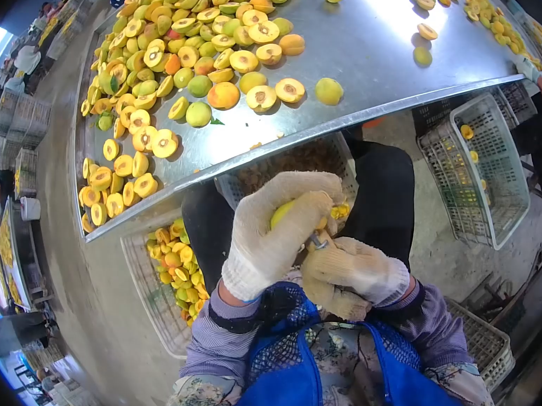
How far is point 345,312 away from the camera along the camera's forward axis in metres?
0.17

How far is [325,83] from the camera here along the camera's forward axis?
379 millimetres

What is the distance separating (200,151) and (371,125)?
65.9cm

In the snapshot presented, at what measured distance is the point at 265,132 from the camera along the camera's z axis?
43.6 cm

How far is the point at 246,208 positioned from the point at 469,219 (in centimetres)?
84.3

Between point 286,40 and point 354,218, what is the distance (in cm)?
42.9

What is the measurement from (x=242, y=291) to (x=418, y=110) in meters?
0.96

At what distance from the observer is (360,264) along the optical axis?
6.63 inches

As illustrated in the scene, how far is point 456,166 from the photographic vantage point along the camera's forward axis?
0.54 m

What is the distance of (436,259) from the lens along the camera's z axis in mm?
690

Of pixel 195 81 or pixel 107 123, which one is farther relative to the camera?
pixel 107 123

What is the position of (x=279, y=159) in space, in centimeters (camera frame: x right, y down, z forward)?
(2.7, -14.5, 71.3)

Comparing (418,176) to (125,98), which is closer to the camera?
(125,98)

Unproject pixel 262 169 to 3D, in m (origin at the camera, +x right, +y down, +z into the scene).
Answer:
(-0.030, -0.112, 0.721)

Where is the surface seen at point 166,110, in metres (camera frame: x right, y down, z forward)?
(-0.275, -0.236, 0.476)

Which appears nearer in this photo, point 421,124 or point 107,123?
point 107,123

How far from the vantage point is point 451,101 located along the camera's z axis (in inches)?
25.86

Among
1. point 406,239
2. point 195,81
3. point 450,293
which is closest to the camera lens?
point 406,239

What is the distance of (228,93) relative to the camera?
0.42 meters

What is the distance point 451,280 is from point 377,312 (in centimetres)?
80.9

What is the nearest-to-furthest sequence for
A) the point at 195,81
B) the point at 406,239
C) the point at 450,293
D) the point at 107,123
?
1. the point at 406,239
2. the point at 195,81
3. the point at 107,123
4. the point at 450,293

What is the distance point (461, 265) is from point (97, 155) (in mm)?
1478

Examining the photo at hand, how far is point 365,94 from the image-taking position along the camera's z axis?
1.305 ft
